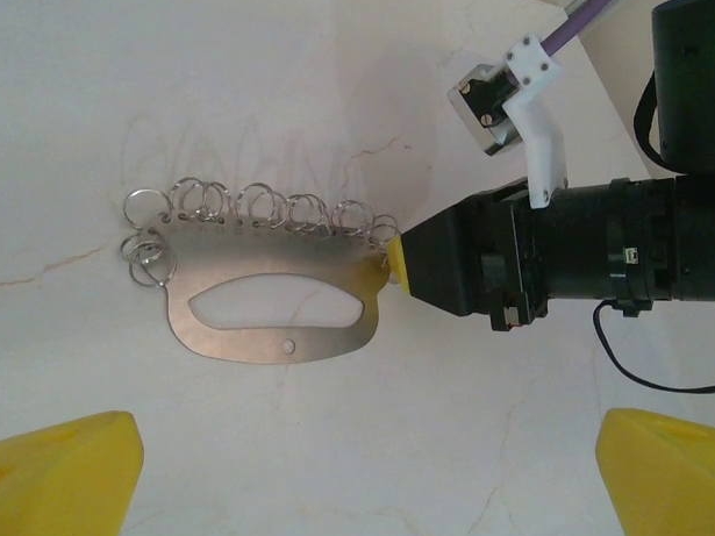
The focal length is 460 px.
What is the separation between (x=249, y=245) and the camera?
258 millimetres

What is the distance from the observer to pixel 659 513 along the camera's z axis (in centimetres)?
7.6

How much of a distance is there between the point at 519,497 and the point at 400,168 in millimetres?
240

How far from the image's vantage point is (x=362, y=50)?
37.2 centimetres

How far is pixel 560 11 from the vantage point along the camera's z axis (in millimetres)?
628

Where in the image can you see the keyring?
(337, 328)

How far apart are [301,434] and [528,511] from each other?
165 mm

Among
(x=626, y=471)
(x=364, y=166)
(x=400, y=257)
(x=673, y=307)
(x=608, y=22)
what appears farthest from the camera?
(x=608, y=22)

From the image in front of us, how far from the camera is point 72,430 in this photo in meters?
0.083

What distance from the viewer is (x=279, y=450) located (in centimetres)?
22.8

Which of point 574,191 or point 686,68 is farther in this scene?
point 574,191

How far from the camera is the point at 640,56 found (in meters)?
0.627

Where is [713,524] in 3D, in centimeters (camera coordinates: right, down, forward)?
(5.1, 3.7, 6.5)

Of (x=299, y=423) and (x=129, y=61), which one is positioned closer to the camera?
(x=299, y=423)

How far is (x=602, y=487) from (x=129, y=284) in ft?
1.143

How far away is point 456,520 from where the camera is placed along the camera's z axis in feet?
0.866

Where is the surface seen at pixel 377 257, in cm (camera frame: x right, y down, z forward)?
(1.3, -0.7, 30.2)

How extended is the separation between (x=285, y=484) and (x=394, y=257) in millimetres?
131
